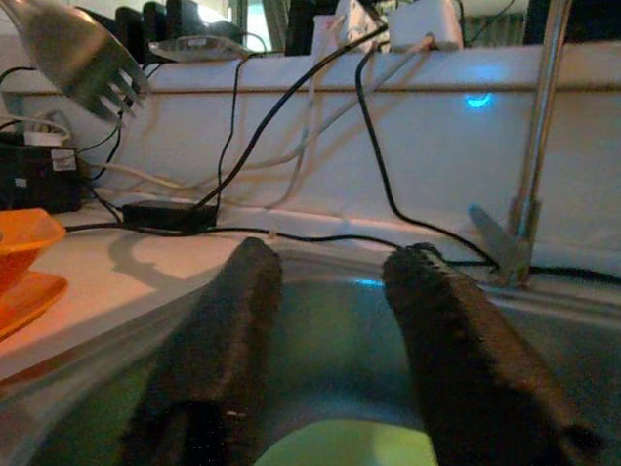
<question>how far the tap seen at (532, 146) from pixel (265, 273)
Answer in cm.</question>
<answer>Somewhere around 37.2 cm.</answer>
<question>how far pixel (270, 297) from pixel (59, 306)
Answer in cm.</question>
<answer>Somewhere around 30.6 cm.</answer>
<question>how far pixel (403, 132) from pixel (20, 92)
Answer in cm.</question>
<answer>Somewhere around 72.6 cm.</answer>
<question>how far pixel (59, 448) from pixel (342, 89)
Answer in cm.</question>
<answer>Somewhere around 41.6 cm.</answer>
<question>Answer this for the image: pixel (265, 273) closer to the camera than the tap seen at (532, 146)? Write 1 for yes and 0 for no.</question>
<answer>1</answer>
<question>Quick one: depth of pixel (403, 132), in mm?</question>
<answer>Pixel (403, 132) sits about 444 mm away.</answer>
